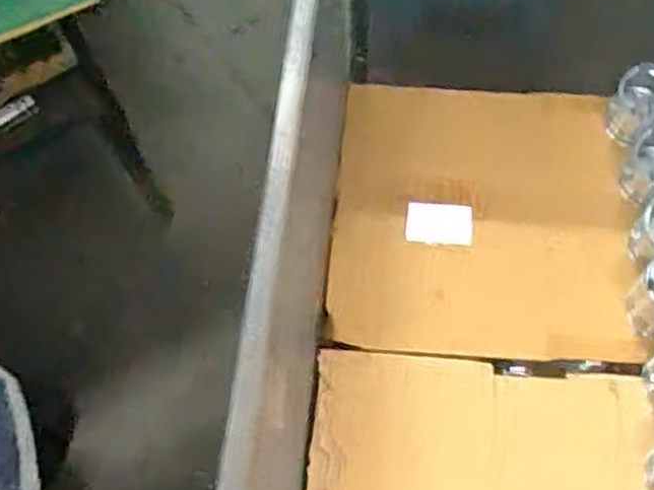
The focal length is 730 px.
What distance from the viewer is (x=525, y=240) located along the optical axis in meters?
0.99

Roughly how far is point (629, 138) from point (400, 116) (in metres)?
0.35

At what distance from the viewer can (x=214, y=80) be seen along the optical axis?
1.51 meters

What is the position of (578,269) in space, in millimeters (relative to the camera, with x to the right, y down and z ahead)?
(346, 33, 972)

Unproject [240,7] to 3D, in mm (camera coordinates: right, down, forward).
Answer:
(-163, -455, 1427)

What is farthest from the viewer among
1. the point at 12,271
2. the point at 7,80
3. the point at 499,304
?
the point at 12,271

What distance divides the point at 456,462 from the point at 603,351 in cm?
24.5

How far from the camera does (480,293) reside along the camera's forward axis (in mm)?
969

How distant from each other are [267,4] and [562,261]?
77.4cm

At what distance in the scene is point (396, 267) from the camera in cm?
99.0

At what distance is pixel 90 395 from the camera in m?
1.22

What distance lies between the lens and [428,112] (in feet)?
3.67

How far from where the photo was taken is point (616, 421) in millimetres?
889

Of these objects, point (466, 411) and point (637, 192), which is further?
point (637, 192)

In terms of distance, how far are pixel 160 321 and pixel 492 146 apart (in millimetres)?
627

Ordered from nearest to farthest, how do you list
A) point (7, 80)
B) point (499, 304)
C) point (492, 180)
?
point (7, 80) < point (499, 304) < point (492, 180)

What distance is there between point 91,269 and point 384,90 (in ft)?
1.95

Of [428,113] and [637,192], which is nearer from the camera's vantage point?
[637,192]

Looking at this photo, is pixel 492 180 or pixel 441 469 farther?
pixel 492 180

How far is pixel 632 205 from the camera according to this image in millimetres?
1018

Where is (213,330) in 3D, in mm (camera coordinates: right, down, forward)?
(-189, 145, 1262)

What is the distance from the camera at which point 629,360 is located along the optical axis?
3.009ft

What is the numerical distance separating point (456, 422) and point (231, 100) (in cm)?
87.8
